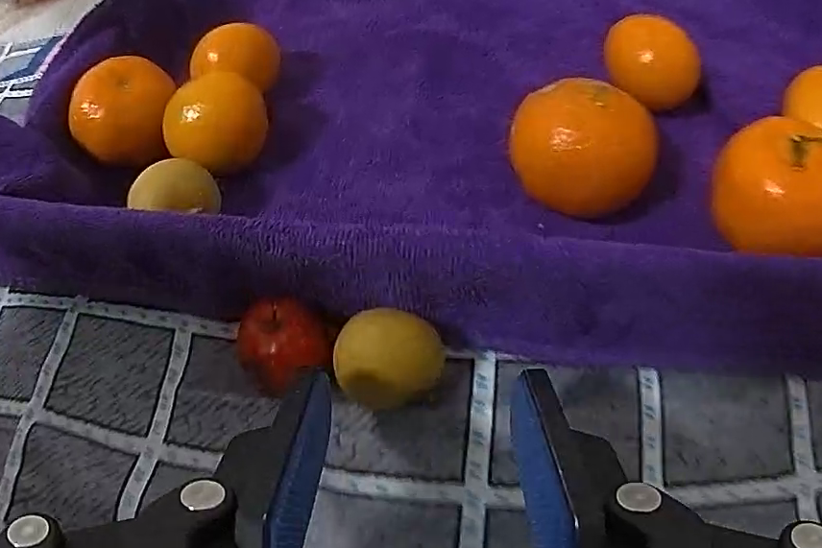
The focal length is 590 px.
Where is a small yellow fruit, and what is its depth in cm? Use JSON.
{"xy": [390, 359], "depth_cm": 13.2}
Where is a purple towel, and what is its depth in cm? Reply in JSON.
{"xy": [417, 16], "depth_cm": 23.7}
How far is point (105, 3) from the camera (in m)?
0.20
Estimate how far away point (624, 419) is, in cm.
13.3
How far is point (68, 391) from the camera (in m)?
0.15
